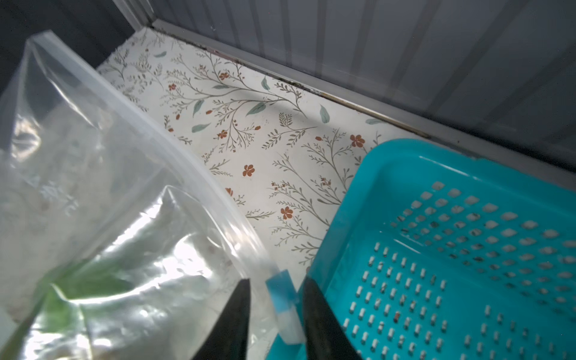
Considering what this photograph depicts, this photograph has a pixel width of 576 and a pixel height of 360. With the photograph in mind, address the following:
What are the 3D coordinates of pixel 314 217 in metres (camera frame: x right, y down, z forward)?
(0.043, 0.046, 0.235)

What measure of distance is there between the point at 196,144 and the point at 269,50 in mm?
200

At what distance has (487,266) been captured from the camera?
16.9 cm

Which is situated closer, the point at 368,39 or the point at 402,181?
the point at 402,181

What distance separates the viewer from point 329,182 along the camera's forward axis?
0.810ft

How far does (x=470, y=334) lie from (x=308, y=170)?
0.204 metres

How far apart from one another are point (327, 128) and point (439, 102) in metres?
0.141

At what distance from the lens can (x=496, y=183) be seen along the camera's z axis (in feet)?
0.401

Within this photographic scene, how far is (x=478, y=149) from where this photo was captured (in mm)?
240

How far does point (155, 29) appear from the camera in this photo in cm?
42.4

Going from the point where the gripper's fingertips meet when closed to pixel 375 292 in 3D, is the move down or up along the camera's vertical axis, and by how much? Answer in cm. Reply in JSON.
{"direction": "down", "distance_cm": 5.8}

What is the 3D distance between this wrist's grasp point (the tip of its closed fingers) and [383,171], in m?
0.104

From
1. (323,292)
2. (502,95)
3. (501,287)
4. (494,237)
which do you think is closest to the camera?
(323,292)

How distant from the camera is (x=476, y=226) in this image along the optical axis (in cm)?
14.9

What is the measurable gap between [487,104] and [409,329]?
23.9 centimetres

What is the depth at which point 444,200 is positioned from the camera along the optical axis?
0.149 m

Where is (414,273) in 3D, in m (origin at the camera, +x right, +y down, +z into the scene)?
(0.136, 0.091, 0.200)

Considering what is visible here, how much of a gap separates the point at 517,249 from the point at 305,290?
167mm

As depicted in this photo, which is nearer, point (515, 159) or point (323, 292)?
point (323, 292)

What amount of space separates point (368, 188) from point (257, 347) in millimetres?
179

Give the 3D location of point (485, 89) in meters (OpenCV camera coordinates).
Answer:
(0.223, -0.085, 0.216)

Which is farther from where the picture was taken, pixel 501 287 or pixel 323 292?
pixel 501 287

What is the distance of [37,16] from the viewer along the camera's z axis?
0.348 m

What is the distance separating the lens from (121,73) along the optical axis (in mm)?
381

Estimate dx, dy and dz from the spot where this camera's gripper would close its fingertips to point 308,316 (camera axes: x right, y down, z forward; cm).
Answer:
(1.3, -0.1, -1.8)

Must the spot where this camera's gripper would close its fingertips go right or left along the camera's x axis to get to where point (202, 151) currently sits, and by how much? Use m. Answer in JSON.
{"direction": "left", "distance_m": 0.107}

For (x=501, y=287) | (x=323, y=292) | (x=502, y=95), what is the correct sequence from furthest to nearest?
(x=502, y=95), (x=501, y=287), (x=323, y=292)
